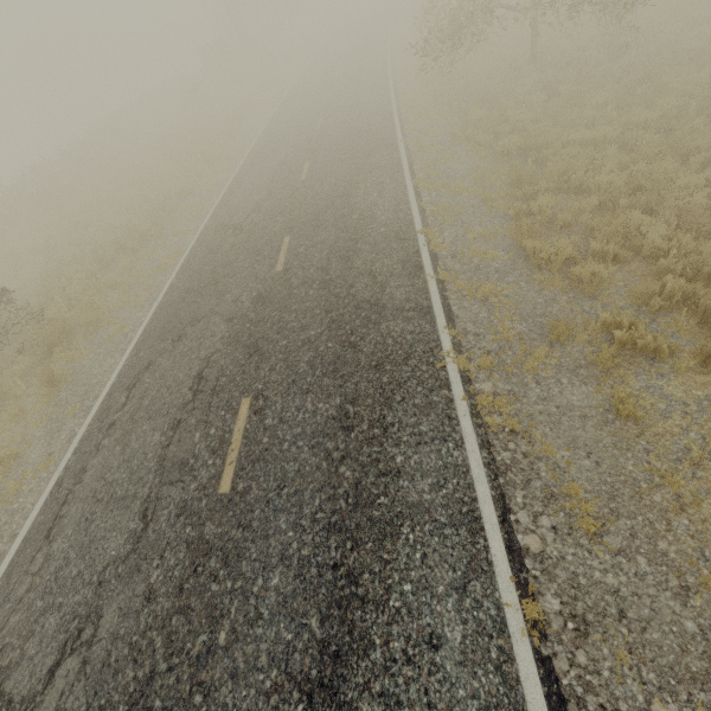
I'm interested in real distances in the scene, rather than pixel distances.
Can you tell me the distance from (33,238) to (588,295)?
22360 mm

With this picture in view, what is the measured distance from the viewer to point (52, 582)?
532cm

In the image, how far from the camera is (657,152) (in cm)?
901

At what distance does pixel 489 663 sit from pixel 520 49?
944 inches

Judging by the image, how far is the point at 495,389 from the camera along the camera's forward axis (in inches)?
233

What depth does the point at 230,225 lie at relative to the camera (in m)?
12.6

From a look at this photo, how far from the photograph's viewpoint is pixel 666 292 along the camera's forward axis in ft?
20.3

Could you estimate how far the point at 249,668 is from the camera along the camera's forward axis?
3.99 m

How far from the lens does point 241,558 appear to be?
482 cm

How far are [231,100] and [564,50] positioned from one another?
24.3 meters

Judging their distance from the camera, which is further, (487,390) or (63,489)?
(63,489)

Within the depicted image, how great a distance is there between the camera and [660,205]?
7.83 m

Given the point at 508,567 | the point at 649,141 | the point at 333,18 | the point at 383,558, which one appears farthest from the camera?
the point at 333,18

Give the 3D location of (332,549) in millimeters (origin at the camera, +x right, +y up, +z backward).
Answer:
(-283, -2395, -4641)

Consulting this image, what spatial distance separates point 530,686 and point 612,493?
7.54ft

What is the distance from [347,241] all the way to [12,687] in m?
9.62

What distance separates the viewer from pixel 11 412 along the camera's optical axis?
849 centimetres

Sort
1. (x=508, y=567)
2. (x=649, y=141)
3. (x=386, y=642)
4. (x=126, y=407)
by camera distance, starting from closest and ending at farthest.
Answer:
1. (x=386, y=642)
2. (x=508, y=567)
3. (x=126, y=407)
4. (x=649, y=141)

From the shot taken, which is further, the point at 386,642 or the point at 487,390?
the point at 487,390

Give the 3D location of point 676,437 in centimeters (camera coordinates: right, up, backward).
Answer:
(406, -105, -479)

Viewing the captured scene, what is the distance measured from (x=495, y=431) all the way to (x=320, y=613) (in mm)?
3215

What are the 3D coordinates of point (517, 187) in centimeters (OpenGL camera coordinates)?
(411, 424, -969)

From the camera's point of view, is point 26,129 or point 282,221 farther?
point 26,129
